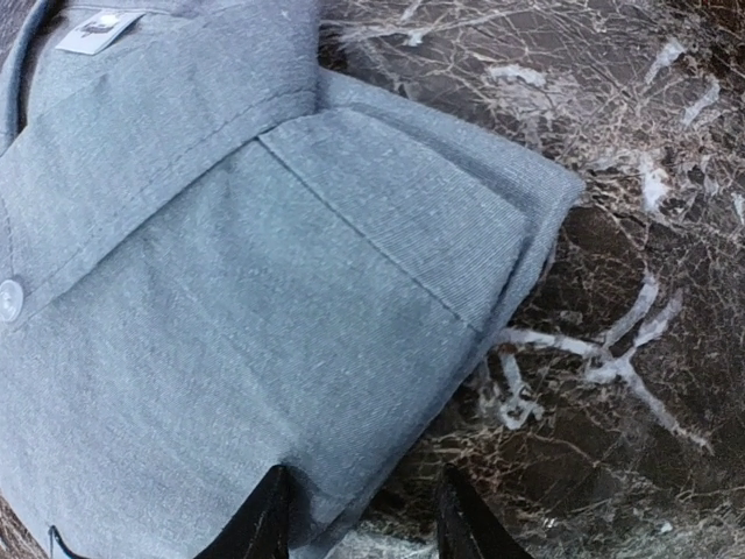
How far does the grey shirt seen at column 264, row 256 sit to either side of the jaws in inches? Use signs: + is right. -0.8
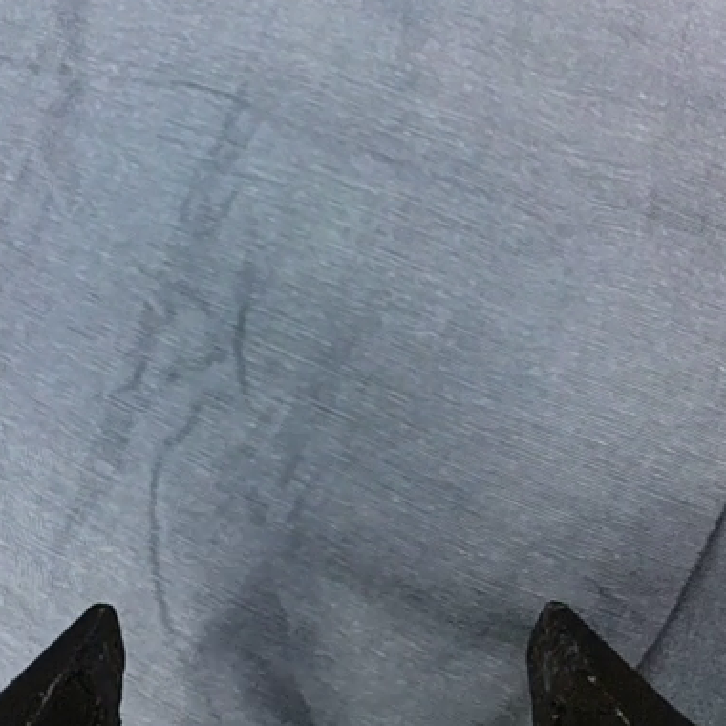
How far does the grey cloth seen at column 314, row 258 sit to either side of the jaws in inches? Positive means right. -0.1
